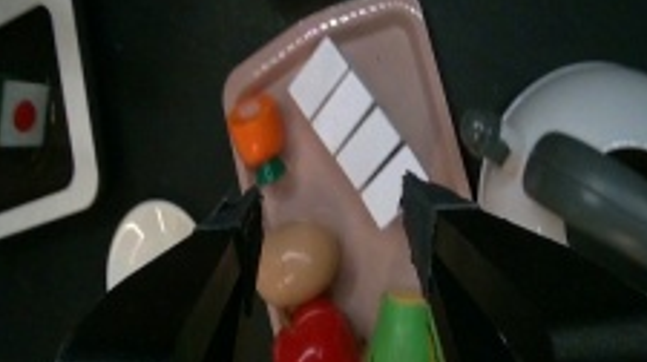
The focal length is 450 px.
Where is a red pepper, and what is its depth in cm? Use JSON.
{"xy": [320, 354], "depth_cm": 29.3}
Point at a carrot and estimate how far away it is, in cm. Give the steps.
Location: (257, 136)
Opposite edges: (234, 140), (283, 140)
Apparent size = 283 - 234 = 49 px
True size ≈ 3.6 cm
Depth = focal length · true size / apparent size = 450 · 3.6 / 49 = 33.1 cm
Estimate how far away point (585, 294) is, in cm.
7.8
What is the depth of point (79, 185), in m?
0.381
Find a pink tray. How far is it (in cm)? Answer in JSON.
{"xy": [372, 58], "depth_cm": 32.7}
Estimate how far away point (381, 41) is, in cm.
32.5
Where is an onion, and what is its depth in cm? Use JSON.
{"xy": [300, 265], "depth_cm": 29.8}
